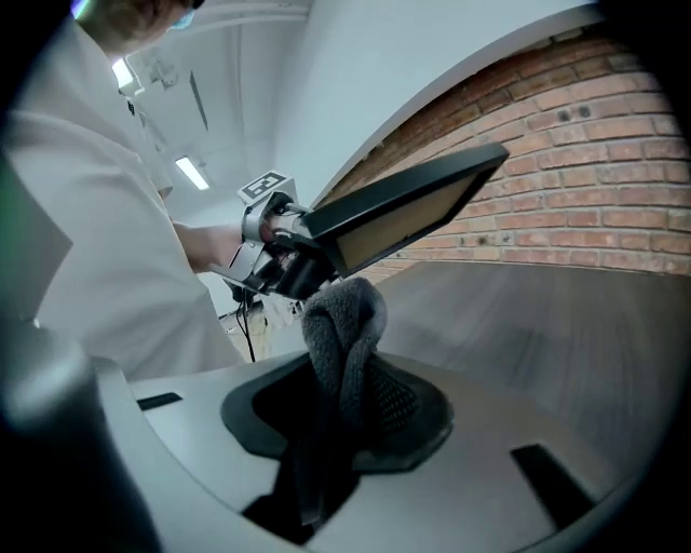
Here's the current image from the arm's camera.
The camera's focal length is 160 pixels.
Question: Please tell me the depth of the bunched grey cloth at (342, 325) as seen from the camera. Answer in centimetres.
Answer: ~9 cm.

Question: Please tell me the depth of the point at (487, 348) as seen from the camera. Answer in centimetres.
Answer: ~22 cm.

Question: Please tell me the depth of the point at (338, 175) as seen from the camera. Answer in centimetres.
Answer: ~108 cm.

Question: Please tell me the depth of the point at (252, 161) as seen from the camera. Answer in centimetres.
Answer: ~257 cm.

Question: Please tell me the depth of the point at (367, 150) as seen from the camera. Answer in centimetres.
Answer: ~80 cm.

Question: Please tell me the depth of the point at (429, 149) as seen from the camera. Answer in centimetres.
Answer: ~57 cm.

